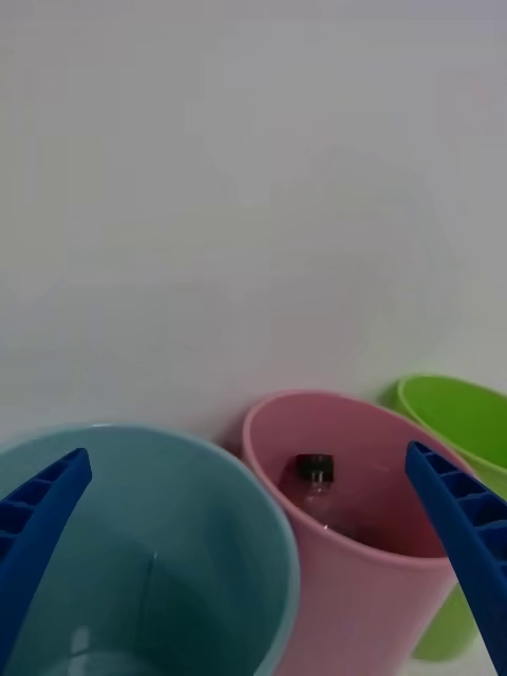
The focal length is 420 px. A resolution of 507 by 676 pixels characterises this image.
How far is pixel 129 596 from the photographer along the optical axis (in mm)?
274

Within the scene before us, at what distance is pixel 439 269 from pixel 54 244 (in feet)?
1.02

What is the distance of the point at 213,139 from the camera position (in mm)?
210

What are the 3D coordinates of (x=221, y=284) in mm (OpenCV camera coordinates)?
(-19, -34, 252)

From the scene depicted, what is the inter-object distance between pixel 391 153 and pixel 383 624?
286 mm

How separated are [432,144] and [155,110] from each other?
0.665 feet

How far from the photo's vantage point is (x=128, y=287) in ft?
0.73

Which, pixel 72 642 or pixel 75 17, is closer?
pixel 75 17

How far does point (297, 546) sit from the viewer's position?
0.22 m

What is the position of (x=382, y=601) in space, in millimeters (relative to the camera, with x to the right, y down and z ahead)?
(69, 137, 216)

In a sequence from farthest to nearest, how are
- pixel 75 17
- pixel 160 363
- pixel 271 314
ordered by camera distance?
pixel 271 314, pixel 160 363, pixel 75 17

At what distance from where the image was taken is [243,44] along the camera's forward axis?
0.644 ft

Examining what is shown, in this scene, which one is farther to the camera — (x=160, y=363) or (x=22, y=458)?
(x=160, y=363)

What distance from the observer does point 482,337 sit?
1.526 ft

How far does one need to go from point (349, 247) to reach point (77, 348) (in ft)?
0.63

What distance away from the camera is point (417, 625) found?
24.1cm

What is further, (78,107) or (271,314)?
(271,314)

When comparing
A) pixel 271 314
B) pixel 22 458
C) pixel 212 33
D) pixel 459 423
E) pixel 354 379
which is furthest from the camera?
pixel 459 423

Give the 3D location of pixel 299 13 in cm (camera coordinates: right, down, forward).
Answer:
(2.3, -16.2, 20.4)

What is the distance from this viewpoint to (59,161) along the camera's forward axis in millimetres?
179

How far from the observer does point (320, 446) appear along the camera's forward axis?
1.144 feet

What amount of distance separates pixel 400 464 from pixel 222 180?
0.25 meters

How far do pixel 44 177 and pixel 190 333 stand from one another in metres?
0.11
